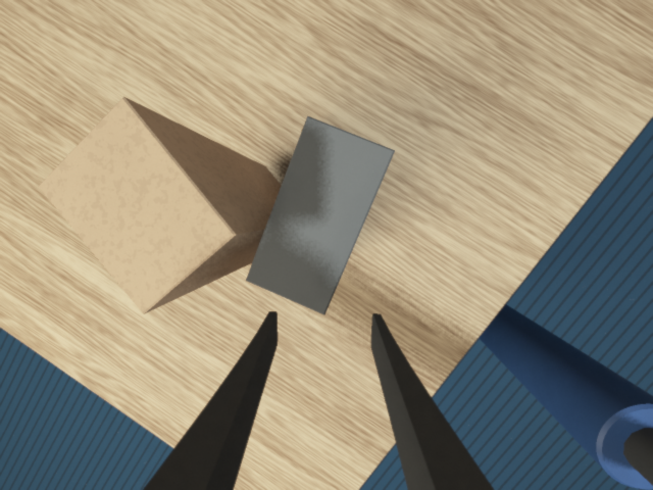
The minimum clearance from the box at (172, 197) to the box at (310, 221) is 0.6 centimeters.
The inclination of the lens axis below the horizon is 81°.
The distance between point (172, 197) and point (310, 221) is 6.0 centimeters.
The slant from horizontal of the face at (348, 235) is 0°.
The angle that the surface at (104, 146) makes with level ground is 0°.
